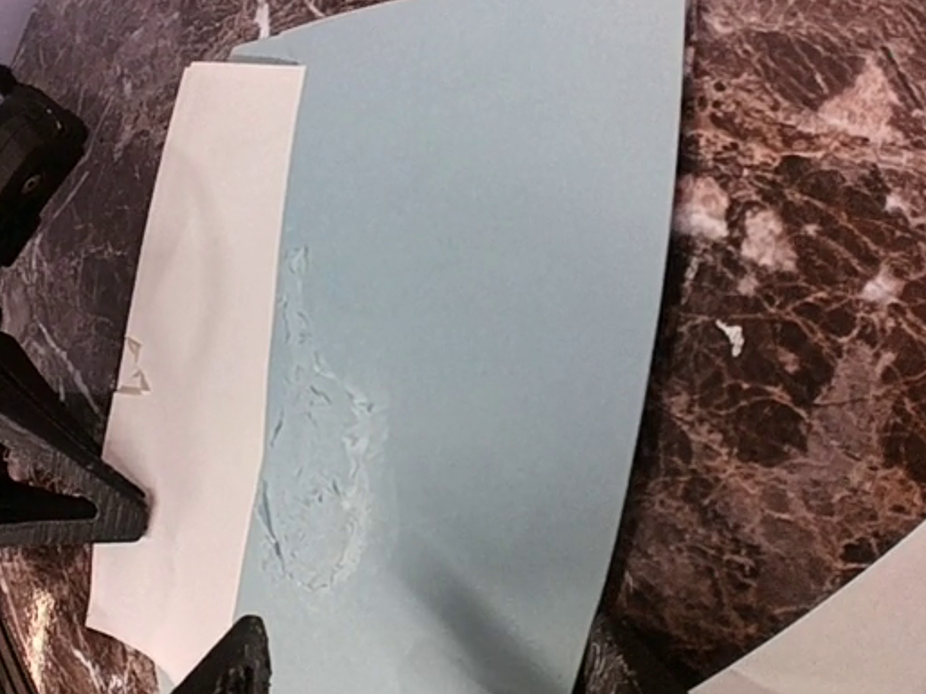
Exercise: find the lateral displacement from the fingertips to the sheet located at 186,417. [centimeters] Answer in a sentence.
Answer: To be in line with the sheet located at 186,417, the fingertips should slide 6.8 centimeters left.
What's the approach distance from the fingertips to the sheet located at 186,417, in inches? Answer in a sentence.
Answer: The fingertips would come level with the sheet located at 186,417 after a forward move of 3.0 inches.
